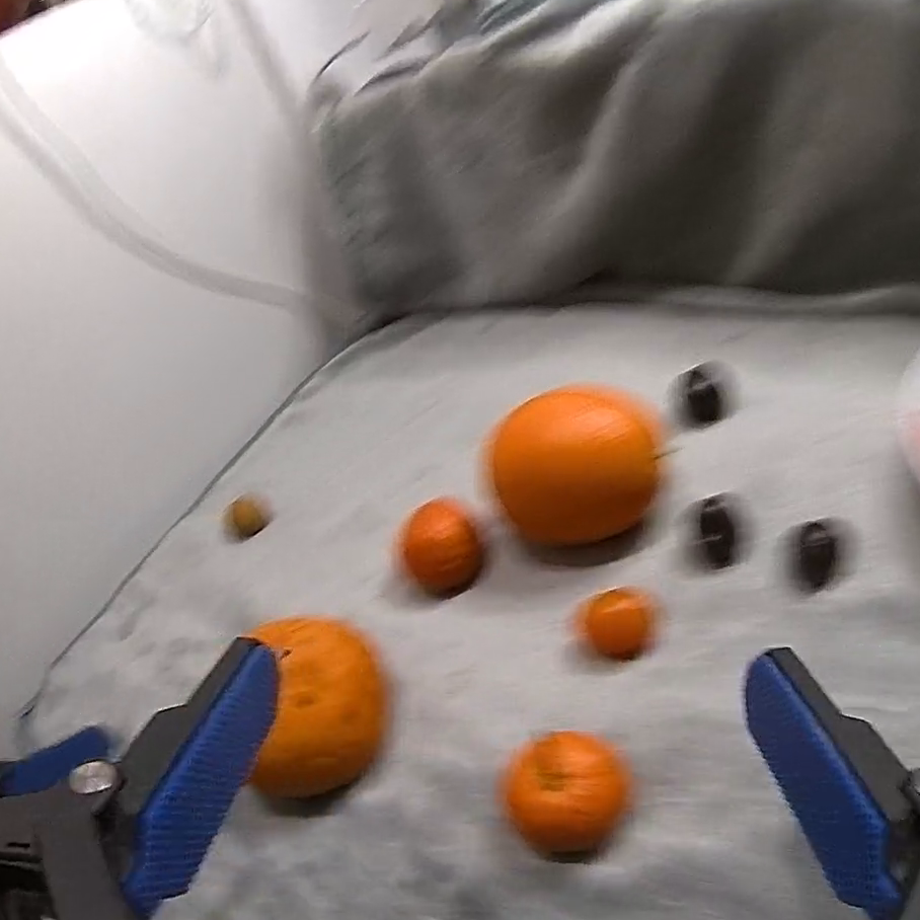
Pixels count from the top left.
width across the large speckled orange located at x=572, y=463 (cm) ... 6.9
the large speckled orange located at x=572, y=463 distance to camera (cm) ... 23.3
